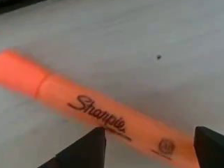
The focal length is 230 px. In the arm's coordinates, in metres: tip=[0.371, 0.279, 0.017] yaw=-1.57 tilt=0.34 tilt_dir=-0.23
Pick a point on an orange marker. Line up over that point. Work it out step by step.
Orange marker: pixel (91, 111)
Going straight down, the gripper lands at: (148, 135)
Gap right in the image ~ -0.028 m
Gap up in the image ~ 0.012 m
Image right, in the arm's axes = (cos(yaw), sin(yaw)) = (cos(-1.57), sin(-1.57)) = (0.001, -1.000)
Image up, in the arm's axes = (-sin(yaw), cos(yaw)) = (1.000, 0.001)
Move = gap right * image right + gap up * image up = -0.028 * (0.001, -1.000) + 0.012 * (1.000, 0.001) = (0.012, 0.028) m
Goal = tip + move = (0.371, 0.279) + (0.012, 0.028) = (0.383, 0.307) m
Distance to move = sqrt(0.012**2 + 0.028**2) = 0.030 m
Lined up before moving (within 0.02 m)? 0.030 >= 0.02, so no
